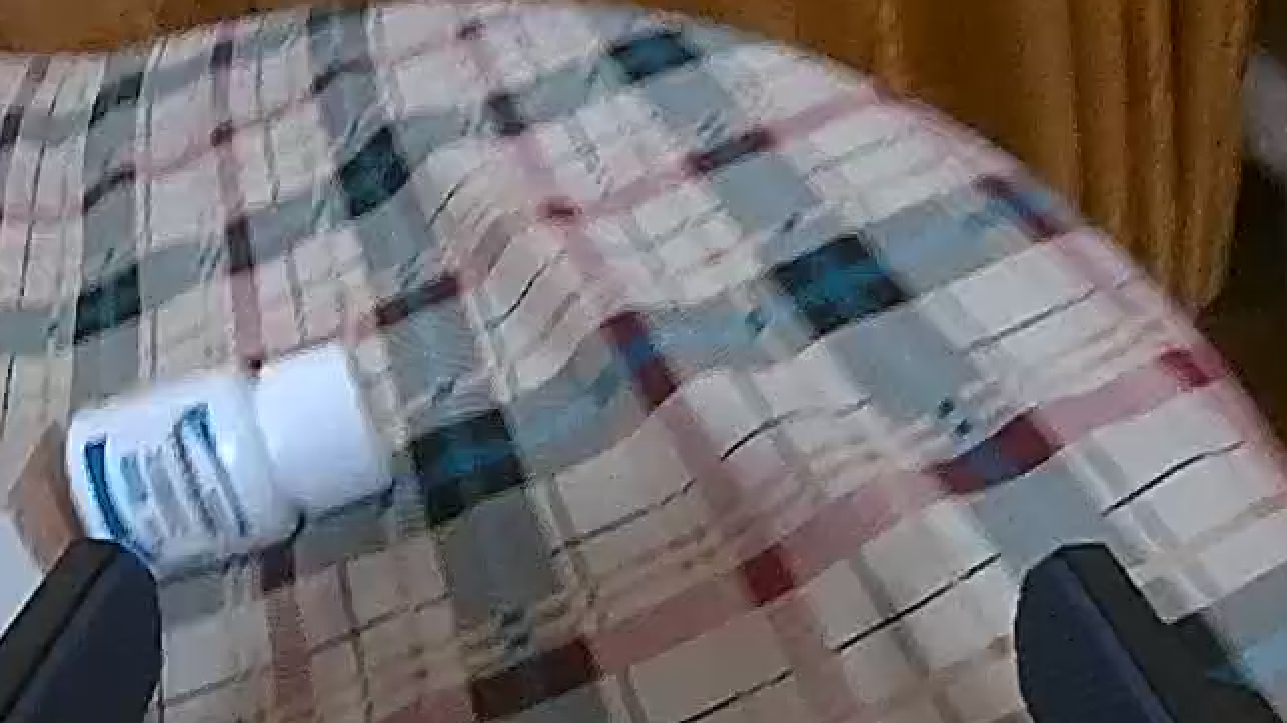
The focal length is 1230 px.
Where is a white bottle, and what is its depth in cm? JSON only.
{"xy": [195, 469], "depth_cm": 20.6}
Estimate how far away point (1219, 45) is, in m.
0.754
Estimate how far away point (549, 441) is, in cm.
22.5
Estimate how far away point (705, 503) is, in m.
0.199
